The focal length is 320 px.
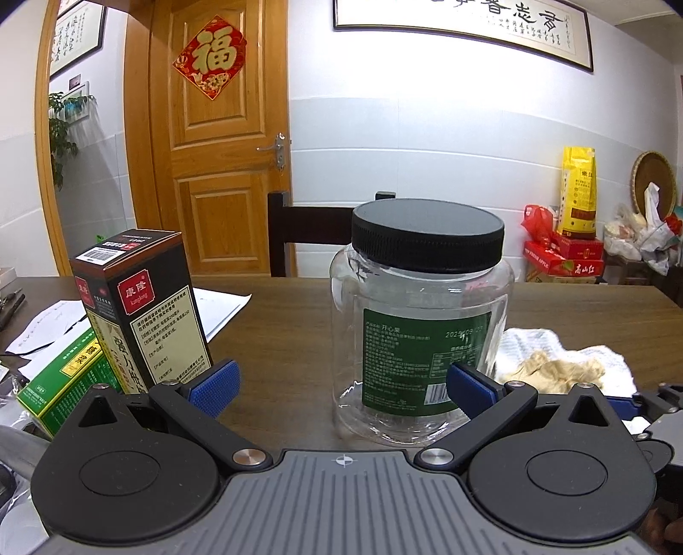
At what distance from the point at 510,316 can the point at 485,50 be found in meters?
1.737

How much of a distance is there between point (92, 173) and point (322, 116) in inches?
69.39

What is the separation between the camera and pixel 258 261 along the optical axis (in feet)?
5.919

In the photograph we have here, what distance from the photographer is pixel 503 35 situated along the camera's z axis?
1.211 metres

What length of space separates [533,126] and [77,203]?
325.4 centimetres

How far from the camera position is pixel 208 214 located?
1686mm

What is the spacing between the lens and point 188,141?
1494 mm

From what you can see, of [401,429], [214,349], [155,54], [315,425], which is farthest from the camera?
[155,54]

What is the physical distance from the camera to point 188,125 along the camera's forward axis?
1450 mm

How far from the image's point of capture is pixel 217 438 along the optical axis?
2.66 inches

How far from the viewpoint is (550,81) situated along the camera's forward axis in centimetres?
129.2

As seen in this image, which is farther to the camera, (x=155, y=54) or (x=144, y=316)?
(x=155, y=54)

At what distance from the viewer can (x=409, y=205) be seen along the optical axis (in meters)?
0.202

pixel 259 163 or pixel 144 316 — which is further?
pixel 259 163

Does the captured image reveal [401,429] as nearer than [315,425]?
Yes

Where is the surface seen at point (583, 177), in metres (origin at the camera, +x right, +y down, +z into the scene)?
(1.325, -0.605, 1.308)

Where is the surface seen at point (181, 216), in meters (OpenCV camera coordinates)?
(-0.966, -0.423, 1.697)

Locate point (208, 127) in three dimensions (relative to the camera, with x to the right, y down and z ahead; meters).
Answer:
(-0.728, -0.866, 1.459)

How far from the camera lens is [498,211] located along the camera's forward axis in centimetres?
168.5

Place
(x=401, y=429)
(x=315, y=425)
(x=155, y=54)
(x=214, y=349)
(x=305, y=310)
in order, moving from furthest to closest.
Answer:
(x=155, y=54), (x=305, y=310), (x=214, y=349), (x=315, y=425), (x=401, y=429)

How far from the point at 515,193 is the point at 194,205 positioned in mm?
1878

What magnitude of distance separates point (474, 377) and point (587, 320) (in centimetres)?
36.8

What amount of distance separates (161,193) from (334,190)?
104.8 centimetres
